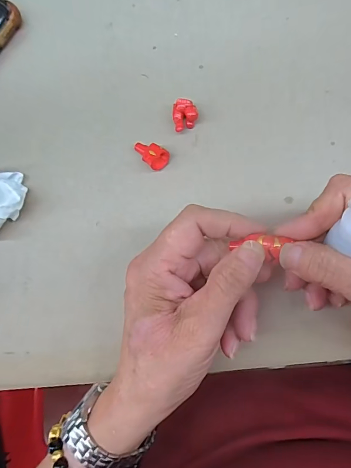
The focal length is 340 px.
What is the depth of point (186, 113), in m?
0.244
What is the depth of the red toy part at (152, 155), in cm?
24.7
